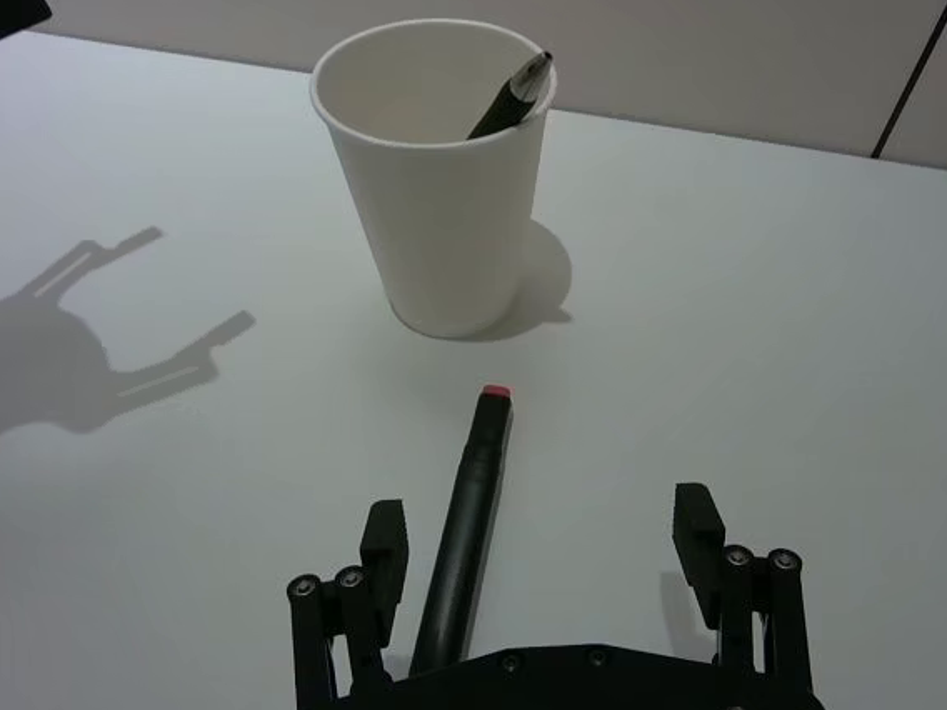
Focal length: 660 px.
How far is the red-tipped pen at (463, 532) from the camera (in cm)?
23.4
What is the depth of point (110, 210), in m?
0.354
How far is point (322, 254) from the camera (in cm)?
33.6
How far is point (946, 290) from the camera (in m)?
0.334
